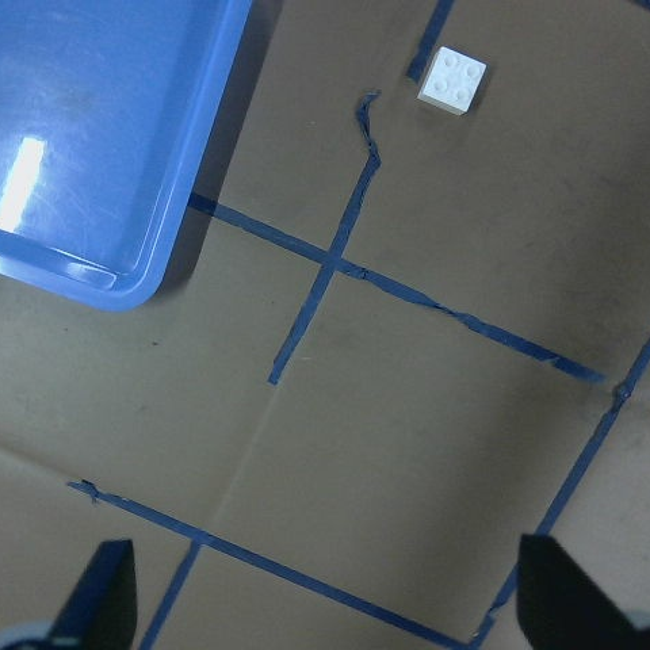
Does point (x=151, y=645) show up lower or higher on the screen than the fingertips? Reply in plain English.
In the picture, point (x=151, y=645) appears lower than the fingertips.
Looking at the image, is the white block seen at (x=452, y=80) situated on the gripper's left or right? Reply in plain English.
Aligning the TCP with the white block seen at (x=452, y=80) requires a shift to the right.
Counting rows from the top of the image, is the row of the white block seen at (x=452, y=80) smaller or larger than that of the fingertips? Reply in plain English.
The row number is smaller for the white block seen at (x=452, y=80).
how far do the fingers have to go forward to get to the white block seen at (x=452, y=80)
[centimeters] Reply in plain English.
Along where the gripper points, the separation between its tips and the white block seen at (x=452, y=80) is 27.1 centimeters.
